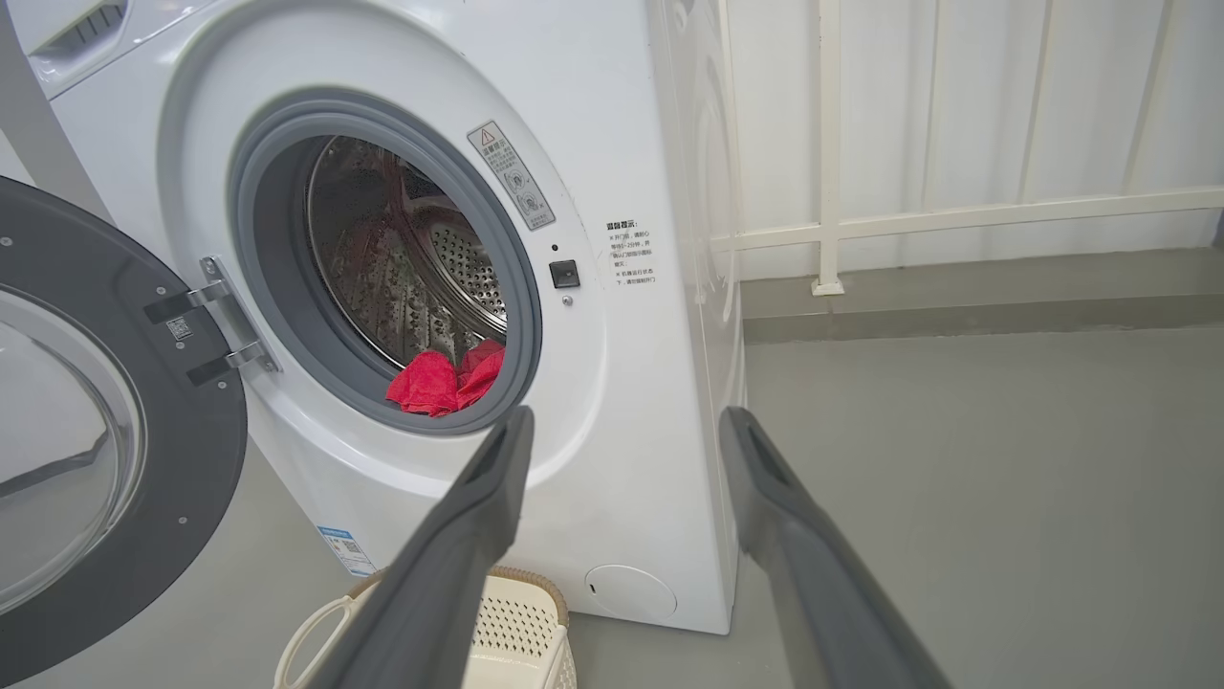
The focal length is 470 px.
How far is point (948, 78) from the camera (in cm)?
84.0
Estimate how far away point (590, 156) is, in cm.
30.1
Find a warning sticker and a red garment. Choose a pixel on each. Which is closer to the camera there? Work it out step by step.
Warning sticker: at (491, 142), depth: about 33.2 cm
Red garment: at (426, 390), depth: about 52.0 cm
Compare the depths: 33.2 < 52.0
Closer to the camera: warning sticker
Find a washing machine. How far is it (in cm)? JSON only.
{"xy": [393, 137], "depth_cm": 34.5}
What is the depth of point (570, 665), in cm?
45.6
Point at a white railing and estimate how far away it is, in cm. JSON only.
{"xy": [835, 228], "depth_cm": 99.5}
